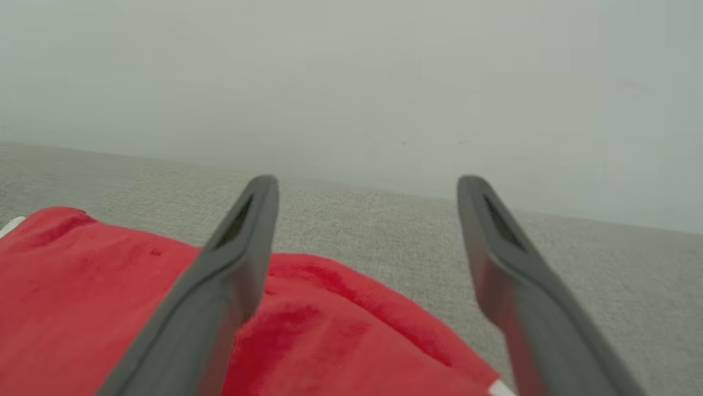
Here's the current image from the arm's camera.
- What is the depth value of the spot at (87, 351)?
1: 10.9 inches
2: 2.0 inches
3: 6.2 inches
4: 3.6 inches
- 3
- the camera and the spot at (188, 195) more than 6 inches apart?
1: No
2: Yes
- 2
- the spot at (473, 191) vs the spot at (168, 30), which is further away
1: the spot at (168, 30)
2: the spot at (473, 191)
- 1
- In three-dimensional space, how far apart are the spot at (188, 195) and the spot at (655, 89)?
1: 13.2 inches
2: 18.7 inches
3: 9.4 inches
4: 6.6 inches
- 2
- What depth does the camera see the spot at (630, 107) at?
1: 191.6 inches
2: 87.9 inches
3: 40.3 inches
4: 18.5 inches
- 4
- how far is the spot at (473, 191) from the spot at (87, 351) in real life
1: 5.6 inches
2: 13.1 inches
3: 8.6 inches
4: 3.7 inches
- 1
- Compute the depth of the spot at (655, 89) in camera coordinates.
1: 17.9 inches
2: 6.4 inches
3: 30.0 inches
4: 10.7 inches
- 1
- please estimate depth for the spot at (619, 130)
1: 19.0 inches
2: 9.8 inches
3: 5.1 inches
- 1
